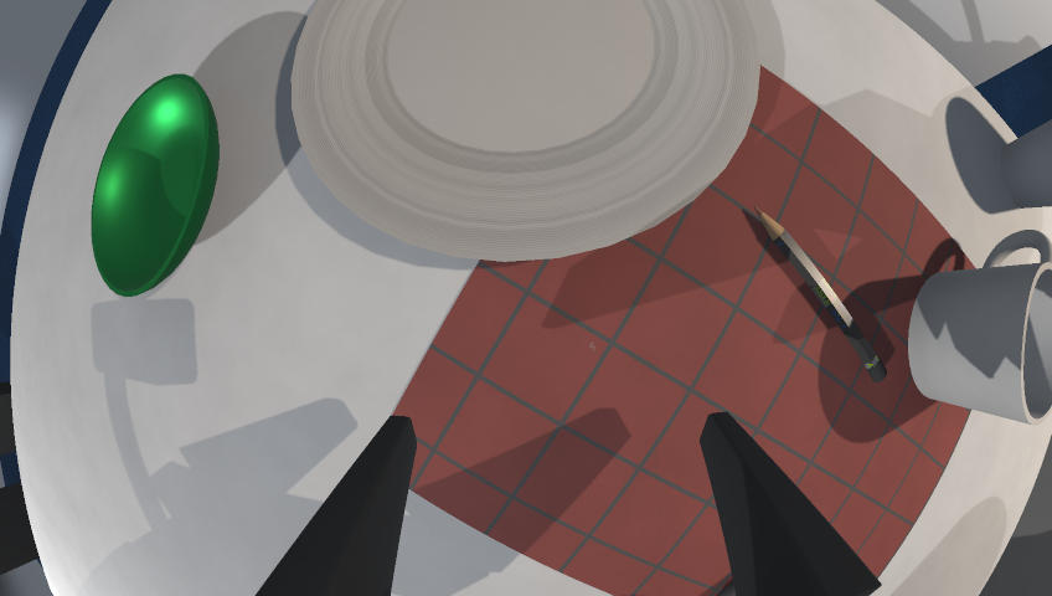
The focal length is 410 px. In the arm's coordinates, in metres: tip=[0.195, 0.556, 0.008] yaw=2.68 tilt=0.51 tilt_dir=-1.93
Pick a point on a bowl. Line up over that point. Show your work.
Bowl: pixel (155, 185)
Spot straight below the gripper: (561, 409)
Error right in the picture ≈ -0.252 m
Error up in the picture ≈ 0.117 m
Picture right, in the arm's axes = (cos(yaw), sin(yaw)) = (cos(2.68), sin(2.68)) = (-0.895, 0.445)
Picture up, in the arm's axes = (-sin(yaw), cos(yaw)) = (-0.445, -0.895)
Move = error right × picture right + error up × picture up = -0.252 × (-0.895, 0.445) + 0.117 × (-0.445, -0.895) = (0.173, -0.217) m
New position = tip + move = (0.195, 0.556) + (0.173, -0.217) = (0.368, 0.339) m
Distance to move = √(0.173² + (-0.217)²) = 0.278 m
Already lined up (within 0.02 m)? 0.278 ≥ 0.02, so no
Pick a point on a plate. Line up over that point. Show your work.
Plate: pixel (522, 116)
Spot straight below the gripper: (561, 409)
Error right in the picture ≈ -0.016 m
Error up in the picture ≈ 0.123 m
Picture right, in the arm's axes = (cos(yaw), sin(yaw)) = (cos(2.68), sin(2.68)) = (-0.895, 0.445)
Picture up, in the arm's axes = (-sin(yaw), cos(yaw)) = (-0.445, -0.895)
Move = error right × picture right + error up × picture up = -0.016 × (-0.895, 0.445) + 0.123 × (-0.445, -0.895) = (-0.040, -0.117) m
New position = tip + move = (0.195, 0.556) + (-0.040, -0.117) = (0.155, 0.439) m
Distance to move = √((-0.040)² + (-0.117)²) = 0.124 m
Already lined up (within 0.02 m)? 0.124 ≥ 0.02, so no
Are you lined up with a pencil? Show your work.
Pencil: pixel (825, 296)
Spot straight below the gripper: (561, 409)
Error right in the picture ≈ 0.118 m
Error up in the picture ≈ 0.046 m
Picture right, in the arm's axes = (cos(yaw), sin(yaw)) = (cos(2.68), sin(2.68)) = (-0.895, 0.445)
Picture up, in the arm's axes = (-sin(yaw), cos(yaw)) = (-0.445, -0.895)
Move = error right × picture right + error up × picture up = 0.118 × (-0.895, 0.445) + 0.046 × (-0.445, -0.895) = (-0.126, 0.011) m
New position = tip + move = (0.195, 0.556) + (-0.126, 0.011) = (0.069, 0.567) m
Distance to move = √((-0.126)² + 0.011²) = 0.126 m
Lined up (within 0.02 m)? 0.126 ≥ 0.02, so no
